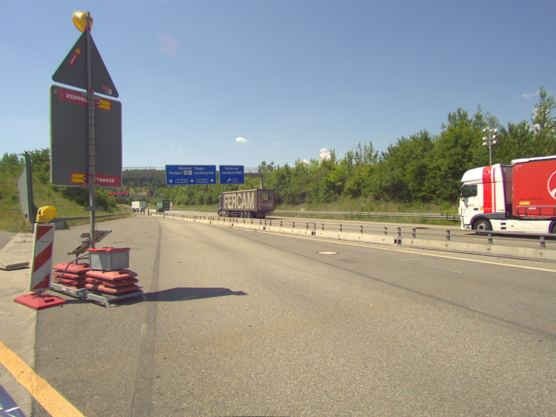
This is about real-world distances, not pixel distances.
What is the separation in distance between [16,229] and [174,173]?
125 feet

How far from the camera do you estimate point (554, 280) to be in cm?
729

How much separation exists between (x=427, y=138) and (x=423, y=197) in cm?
721

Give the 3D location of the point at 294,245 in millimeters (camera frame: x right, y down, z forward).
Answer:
(665, 1494, 14603)

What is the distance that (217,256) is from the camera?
34.4 feet

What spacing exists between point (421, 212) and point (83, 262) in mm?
31376

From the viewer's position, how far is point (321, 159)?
63.9 m

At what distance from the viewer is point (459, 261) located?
10081mm

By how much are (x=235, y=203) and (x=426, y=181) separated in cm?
2623

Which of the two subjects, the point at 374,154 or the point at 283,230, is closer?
the point at 283,230

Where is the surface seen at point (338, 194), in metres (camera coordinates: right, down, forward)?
(9.26, -2.07, 54.35)

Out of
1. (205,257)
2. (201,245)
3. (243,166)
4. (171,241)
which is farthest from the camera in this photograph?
(243,166)

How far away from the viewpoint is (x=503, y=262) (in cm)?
979

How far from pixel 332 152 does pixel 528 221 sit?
4413cm

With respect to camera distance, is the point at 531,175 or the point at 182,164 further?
the point at 182,164

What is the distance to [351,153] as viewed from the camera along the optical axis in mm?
55570

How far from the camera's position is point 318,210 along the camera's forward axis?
54.1 m

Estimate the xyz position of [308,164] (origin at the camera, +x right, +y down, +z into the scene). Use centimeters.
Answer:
(550, -776, 6398)

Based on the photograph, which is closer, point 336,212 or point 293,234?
point 293,234

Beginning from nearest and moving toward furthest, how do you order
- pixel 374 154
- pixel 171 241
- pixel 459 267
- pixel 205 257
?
pixel 459 267 → pixel 205 257 → pixel 171 241 → pixel 374 154

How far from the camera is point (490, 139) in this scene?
99.1 ft

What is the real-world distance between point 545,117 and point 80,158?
51269 mm

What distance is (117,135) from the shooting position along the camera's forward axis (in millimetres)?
6347
